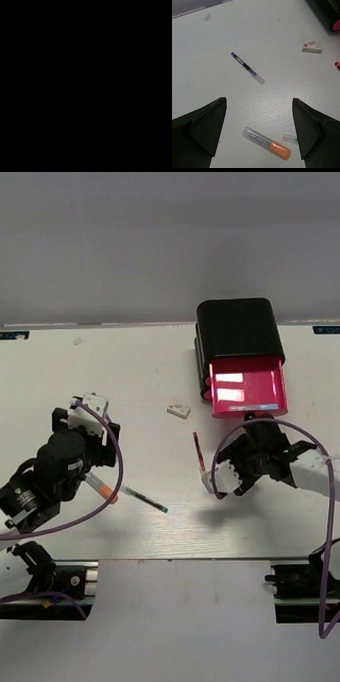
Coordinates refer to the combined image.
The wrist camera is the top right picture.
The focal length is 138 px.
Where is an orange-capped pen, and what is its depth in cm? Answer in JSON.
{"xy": [266, 142], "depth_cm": 32.0}
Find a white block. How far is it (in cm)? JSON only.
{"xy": [312, 46], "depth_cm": 38.8}
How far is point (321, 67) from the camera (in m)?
0.377
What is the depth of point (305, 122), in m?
0.099
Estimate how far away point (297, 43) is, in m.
0.417
